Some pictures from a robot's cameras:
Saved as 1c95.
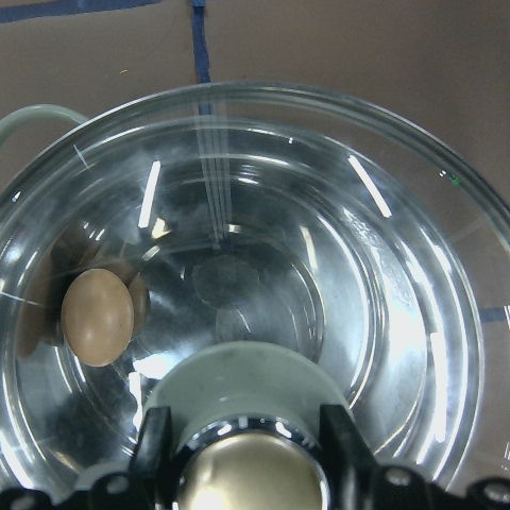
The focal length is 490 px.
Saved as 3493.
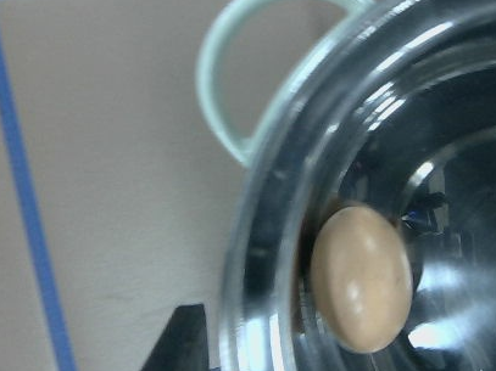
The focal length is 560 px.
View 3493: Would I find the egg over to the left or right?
Right.

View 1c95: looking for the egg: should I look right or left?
Left.

